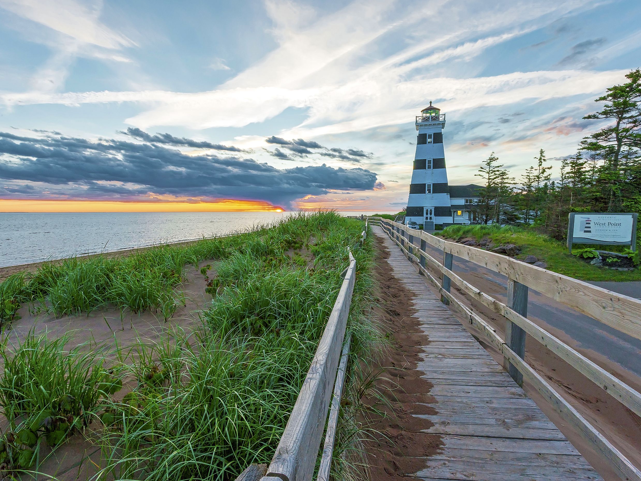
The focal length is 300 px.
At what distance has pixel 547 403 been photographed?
11.6ft

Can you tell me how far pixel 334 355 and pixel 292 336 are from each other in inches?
33.4

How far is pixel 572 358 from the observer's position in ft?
8.10

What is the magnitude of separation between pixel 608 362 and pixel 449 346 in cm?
371

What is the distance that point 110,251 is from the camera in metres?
18.4

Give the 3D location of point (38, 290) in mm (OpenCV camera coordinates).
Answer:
(-4791, 847, 4920)

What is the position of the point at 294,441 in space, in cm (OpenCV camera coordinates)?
(-9, 68, 102)

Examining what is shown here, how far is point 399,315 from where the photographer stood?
18.2 feet

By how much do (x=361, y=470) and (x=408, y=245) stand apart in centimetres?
1017

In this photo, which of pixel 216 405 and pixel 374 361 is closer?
pixel 216 405

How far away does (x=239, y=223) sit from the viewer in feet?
215

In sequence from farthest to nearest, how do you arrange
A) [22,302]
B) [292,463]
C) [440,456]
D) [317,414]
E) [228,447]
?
[22,302]
[440,456]
[228,447]
[317,414]
[292,463]

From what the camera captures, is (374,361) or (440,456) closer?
(440,456)

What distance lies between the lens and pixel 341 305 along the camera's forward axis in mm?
2664

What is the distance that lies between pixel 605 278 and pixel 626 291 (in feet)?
6.44

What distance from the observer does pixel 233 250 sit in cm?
711

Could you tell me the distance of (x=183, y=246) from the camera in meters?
8.99

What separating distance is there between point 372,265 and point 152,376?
5.90 m

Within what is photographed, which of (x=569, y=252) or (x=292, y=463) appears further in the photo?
(x=569, y=252)

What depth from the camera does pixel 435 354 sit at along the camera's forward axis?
4.08m

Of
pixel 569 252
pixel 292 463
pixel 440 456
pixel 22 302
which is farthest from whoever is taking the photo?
pixel 569 252

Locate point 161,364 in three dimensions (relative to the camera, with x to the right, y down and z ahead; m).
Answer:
(-1.49, 1.16, 2.76)

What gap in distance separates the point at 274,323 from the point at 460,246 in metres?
3.41
